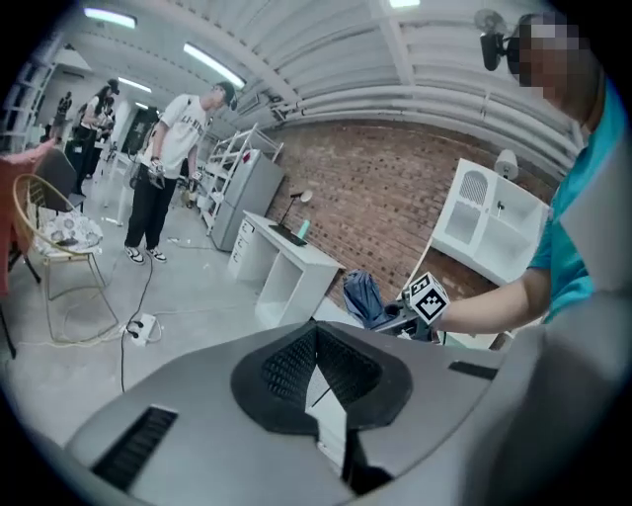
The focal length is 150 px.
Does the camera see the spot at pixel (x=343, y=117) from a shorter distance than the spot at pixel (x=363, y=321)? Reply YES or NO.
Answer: NO
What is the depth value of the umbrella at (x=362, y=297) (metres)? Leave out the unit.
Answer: 0.31
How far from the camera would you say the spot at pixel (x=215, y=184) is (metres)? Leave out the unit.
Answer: 2.62
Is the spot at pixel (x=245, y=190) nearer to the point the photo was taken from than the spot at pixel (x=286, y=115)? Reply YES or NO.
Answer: YES
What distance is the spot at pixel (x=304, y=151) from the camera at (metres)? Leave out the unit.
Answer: 2.05
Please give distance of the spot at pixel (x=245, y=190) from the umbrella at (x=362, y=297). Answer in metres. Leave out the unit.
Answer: 2.07
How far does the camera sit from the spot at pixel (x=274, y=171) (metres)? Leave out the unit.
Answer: 2.00
